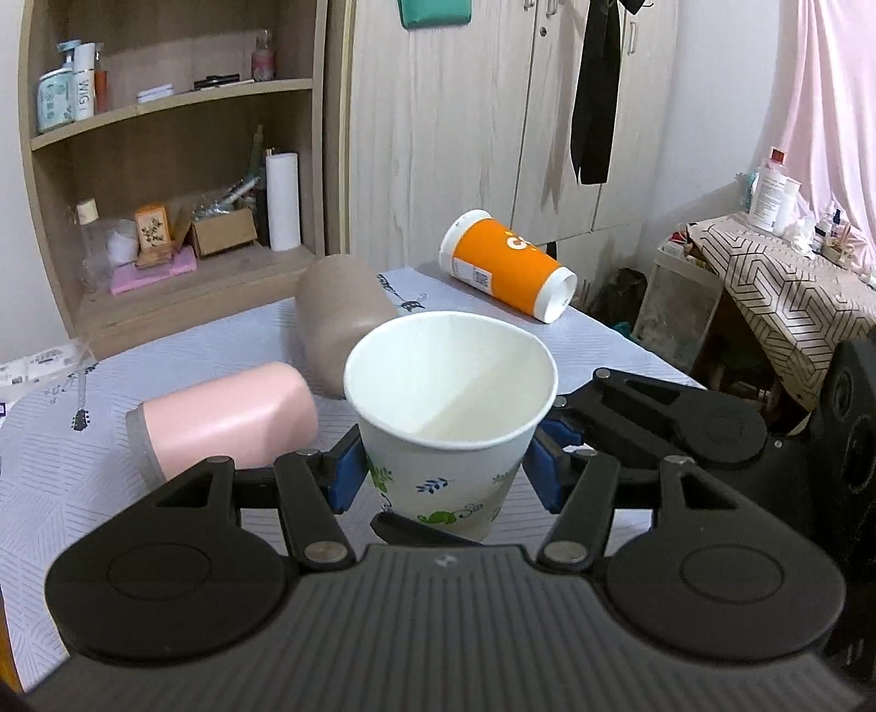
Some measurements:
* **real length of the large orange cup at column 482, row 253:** 15.1 cm.
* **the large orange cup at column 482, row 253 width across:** 6.7 cm.
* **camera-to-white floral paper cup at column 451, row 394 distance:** 15.0 cm.
